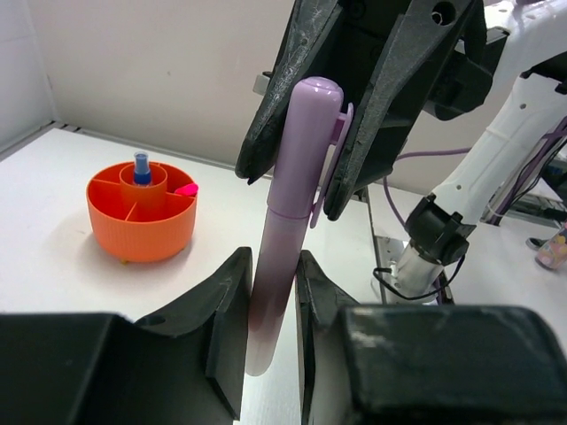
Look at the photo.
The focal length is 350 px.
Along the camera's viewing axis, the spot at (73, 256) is 487mm out.
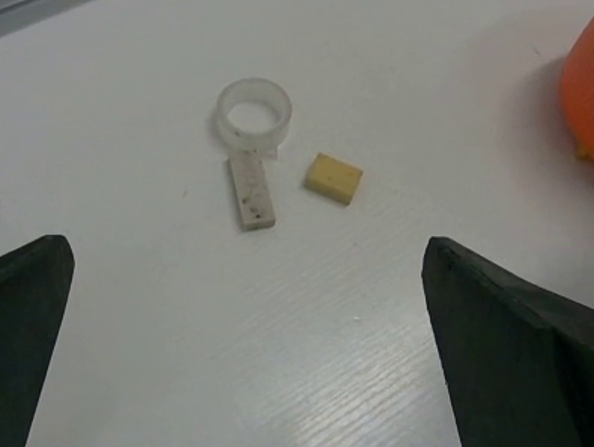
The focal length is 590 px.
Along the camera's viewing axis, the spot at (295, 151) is 402mm out.
